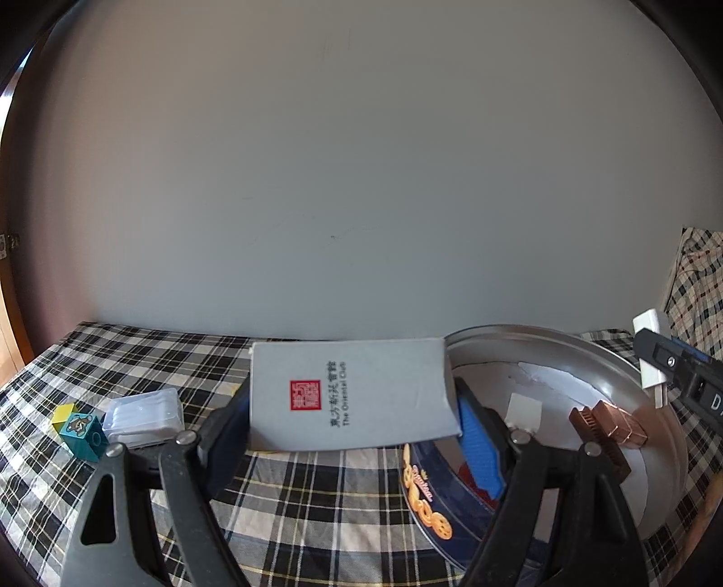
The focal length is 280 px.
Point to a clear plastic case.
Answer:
[145, 416]

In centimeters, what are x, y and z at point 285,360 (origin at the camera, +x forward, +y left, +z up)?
(9.5, 2.4, -1.8)

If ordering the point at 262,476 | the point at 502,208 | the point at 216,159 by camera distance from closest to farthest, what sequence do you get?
the point at 262,476
the point at 216,159
the point at 502,208

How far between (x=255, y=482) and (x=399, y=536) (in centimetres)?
10.7

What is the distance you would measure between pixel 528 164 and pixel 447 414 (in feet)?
1.199

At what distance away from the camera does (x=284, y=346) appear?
0.321 feet

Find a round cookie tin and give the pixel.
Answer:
(601, 361)

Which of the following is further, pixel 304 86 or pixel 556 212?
pixel 556 212

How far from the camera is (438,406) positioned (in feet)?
0.301

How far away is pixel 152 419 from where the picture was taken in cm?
17.5

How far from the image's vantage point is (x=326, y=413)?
0.088 metres

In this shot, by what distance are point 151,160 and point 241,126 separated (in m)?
0.154

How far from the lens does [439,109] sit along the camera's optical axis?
26.3 centimetres

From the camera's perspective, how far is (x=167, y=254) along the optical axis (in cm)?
33.0

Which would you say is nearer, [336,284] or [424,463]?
[424,463]

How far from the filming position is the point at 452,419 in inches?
3.54

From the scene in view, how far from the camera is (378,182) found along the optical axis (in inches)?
11.90

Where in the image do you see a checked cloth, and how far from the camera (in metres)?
[294, 497], 0.155 metres

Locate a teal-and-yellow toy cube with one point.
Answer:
[82,434]

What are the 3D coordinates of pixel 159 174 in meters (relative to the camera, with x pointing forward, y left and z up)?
(0.288, 0.276, 0.190)

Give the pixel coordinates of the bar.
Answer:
(606, 429)

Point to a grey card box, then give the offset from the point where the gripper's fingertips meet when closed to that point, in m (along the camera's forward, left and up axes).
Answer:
[384,379], offset (-0.036, -0.011, 0.010)

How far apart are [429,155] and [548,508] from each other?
371 millimetres
